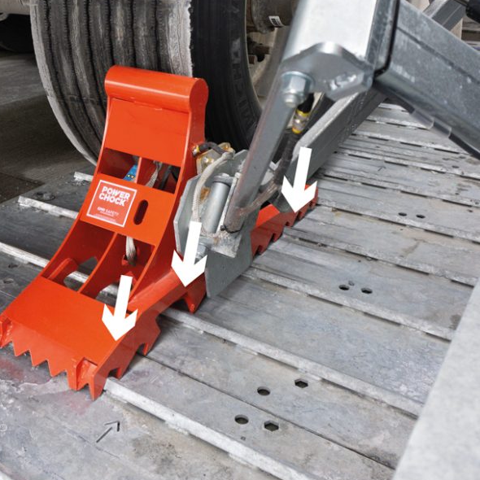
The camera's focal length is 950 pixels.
Query: The orange wheel chock at pixel (107, 228) is less than 0.8 m from camera, true? True or false?
Result: false
Query: I'm wondering how far the orange wheel chock at pixel (107, 228) is from pixel (119, 415).
Result: 0.36 m
Query: Taking depth into account, what's the distance between pixel (430, 281) and pixel (185, 229)?
Result: 0.50 m
Query: Pick the farther one: pixel (119, 415) or pixel (430, 281).
Result: pixel (430, 281)
Query: Is pixel (351, 447) nearer the camera than pixel (185, 229) is? True or false?
Result: true
